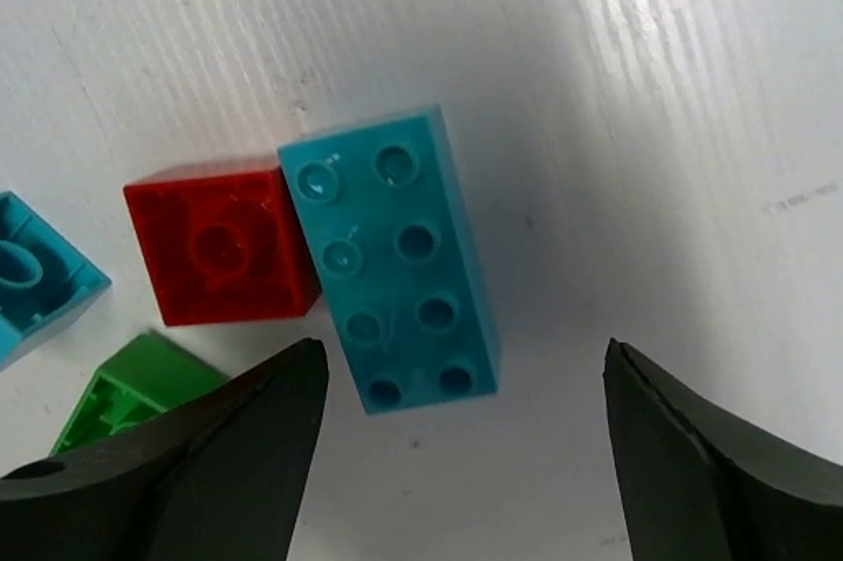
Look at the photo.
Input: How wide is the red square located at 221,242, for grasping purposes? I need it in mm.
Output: 33 millimetres
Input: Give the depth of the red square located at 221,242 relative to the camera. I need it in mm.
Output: 135 millimetres
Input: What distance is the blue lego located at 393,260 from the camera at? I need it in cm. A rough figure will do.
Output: 13 centimetres
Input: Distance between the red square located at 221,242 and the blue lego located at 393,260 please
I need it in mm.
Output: 36 millimetres
